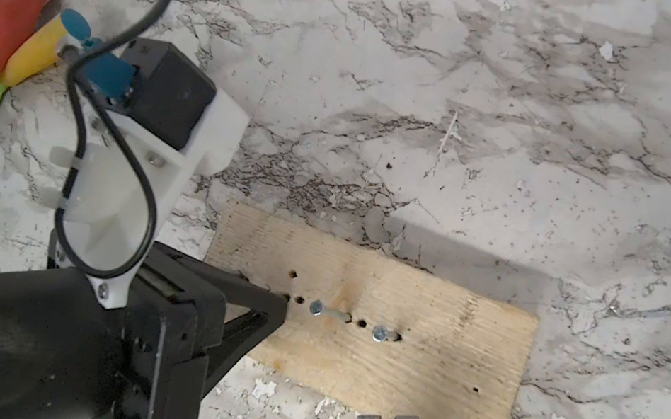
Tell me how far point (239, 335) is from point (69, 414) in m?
0.073

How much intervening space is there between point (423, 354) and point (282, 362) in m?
0.080

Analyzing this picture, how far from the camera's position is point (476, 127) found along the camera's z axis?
1.035 ft

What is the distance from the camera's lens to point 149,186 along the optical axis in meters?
0.172

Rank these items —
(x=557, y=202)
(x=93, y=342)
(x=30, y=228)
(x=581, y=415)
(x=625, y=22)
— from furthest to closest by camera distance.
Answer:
(x=30, y=228)
(x=625, y=22)
(x=557, y=202)
(x=581, y=415)
(x=93, y=342)

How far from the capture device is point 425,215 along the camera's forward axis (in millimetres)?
309

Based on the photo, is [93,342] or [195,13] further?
[195,13]

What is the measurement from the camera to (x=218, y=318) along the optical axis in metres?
0.184

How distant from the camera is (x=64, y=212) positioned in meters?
0.176

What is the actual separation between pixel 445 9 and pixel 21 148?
0.377 m

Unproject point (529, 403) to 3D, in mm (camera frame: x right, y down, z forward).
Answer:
(111, 103, 257)

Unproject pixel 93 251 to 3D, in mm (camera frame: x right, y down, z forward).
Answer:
(-87, 15, 180)

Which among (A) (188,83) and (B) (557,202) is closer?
(A) (188,83)

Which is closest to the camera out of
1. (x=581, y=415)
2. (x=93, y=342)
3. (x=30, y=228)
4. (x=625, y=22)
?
(x=93, y=342)

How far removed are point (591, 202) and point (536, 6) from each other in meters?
0.139

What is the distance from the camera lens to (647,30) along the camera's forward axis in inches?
11.74

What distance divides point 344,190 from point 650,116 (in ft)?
0.657

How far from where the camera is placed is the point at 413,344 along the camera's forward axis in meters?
0.249

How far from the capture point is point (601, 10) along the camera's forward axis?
0.312 m

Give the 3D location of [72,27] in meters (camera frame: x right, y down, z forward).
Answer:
(-0.215, -0.139, 0.421)

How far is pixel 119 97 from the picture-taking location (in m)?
0.173

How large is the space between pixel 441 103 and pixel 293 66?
0.399 ft
